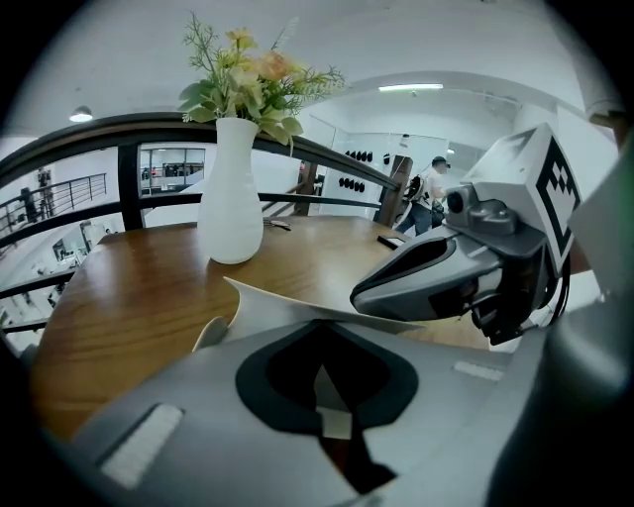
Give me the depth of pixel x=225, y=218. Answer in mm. About 174 mm
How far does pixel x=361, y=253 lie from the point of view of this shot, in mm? About 347 mm
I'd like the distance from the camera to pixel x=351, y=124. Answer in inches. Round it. About 125 in
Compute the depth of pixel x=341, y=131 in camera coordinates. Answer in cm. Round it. About 321 cm
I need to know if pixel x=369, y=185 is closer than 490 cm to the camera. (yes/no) Yes
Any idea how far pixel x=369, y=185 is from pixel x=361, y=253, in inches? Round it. About 141 in
